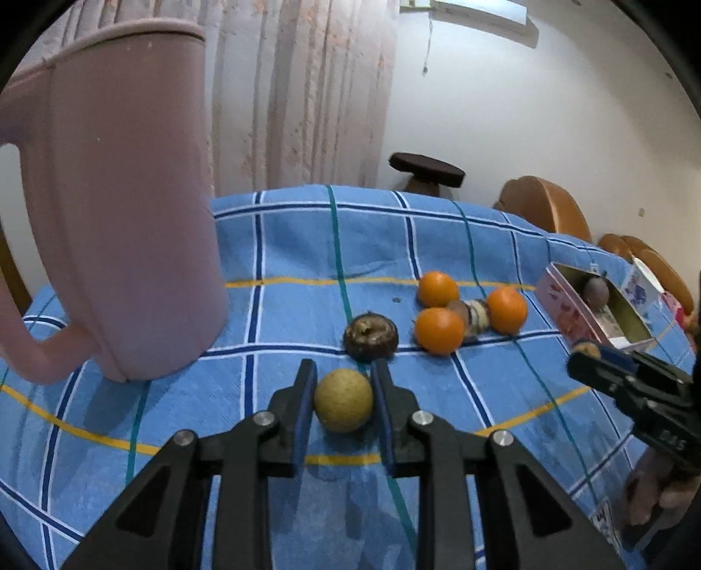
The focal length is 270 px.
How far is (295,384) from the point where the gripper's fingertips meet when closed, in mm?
36

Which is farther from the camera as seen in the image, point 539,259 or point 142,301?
point 539,259

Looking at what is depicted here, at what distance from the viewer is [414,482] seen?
0.121 metres

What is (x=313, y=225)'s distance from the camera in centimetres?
25.3

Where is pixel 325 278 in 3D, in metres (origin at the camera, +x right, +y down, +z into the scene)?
(-0.016, -0.020, 0.248)

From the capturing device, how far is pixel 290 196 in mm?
259

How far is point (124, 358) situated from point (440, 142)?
261.3 cm

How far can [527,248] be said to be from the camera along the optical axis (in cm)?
29.6

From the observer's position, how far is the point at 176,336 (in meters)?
0.149

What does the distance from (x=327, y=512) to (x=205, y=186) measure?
0.204 m

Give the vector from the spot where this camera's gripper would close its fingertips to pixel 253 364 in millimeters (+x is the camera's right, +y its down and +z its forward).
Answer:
(-59, 8, 38)

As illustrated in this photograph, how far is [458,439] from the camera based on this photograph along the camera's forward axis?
0.067 m

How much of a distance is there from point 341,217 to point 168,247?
172 mm

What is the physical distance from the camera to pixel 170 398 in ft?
0.463

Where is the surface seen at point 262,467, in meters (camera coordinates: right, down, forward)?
(-0.022, 0.047, 0.062)

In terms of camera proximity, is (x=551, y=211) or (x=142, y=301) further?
(x=551, y=211)

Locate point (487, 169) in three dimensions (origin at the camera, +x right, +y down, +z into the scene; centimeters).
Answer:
(133.3, -120.3, 199.4)

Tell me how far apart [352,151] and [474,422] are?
2005mm

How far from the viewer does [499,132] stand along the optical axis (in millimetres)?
1732

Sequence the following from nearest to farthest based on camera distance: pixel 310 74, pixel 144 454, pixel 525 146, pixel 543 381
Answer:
1. pixel 144 454
2. pixel 543 381
3. pixel 310 74
4. pixel 525 146

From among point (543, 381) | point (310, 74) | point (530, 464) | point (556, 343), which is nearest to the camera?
point (530, 464)

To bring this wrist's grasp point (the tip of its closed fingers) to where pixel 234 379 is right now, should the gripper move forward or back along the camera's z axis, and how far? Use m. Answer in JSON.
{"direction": "forward", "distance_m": 0.029}

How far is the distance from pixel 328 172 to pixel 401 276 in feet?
5.020

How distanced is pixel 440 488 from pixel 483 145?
263.5 centimetres

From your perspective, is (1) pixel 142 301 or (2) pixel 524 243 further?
(2) pixel 524 243

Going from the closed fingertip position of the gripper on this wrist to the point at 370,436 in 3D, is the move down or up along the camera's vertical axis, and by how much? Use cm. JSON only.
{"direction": "down", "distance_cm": 4.5}

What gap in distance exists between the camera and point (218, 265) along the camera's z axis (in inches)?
7.61
